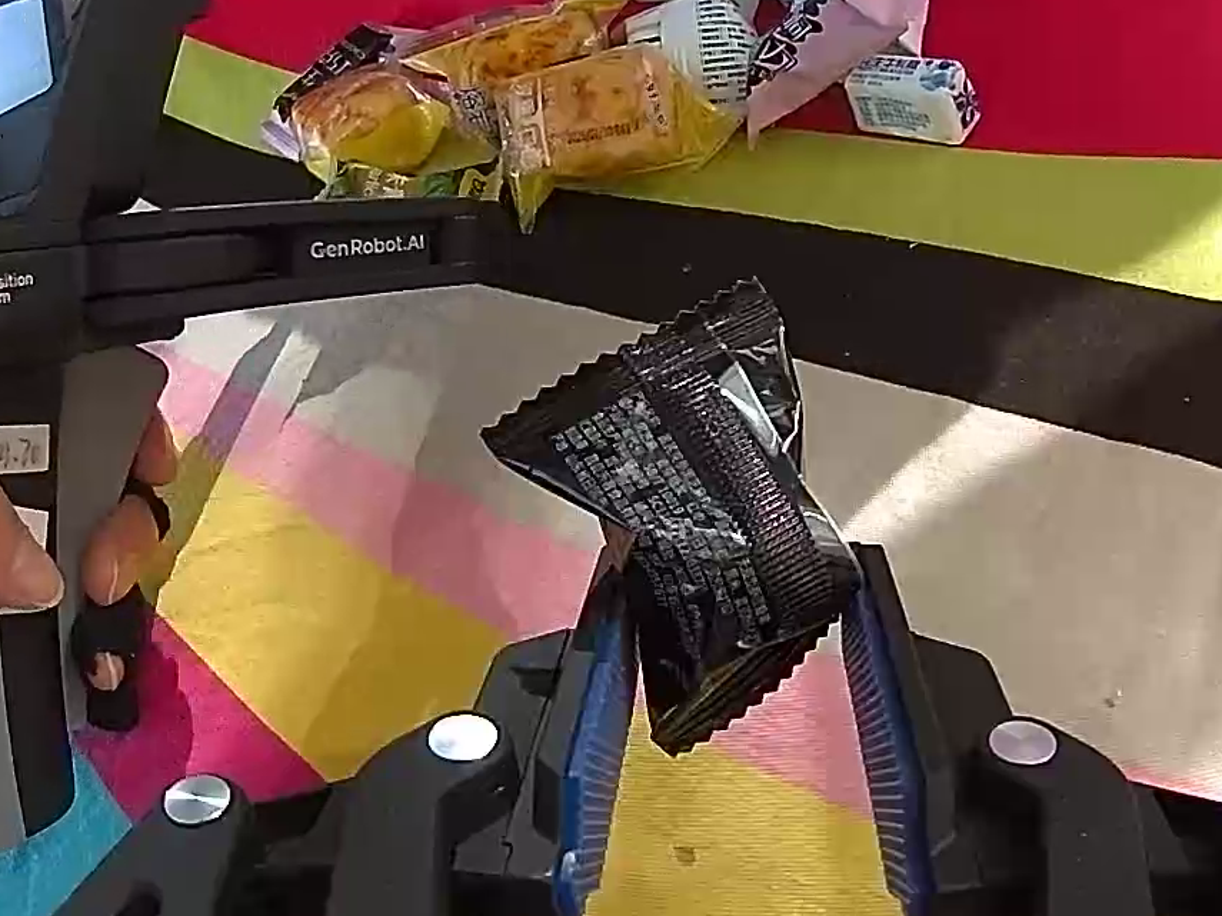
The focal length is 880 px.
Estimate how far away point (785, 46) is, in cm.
22.9
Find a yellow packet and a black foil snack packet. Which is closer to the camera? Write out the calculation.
Yellow packet: pixel (611, 113), depth ≈ 24.3 cm
Black foil snack packet: pixel (675, 435), depth ≈ 11.5 cm
Depths: 11.5 < 24.3
Closer to the camera: black foil snack packet
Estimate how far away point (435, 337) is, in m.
0.23
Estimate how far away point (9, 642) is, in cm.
12.7
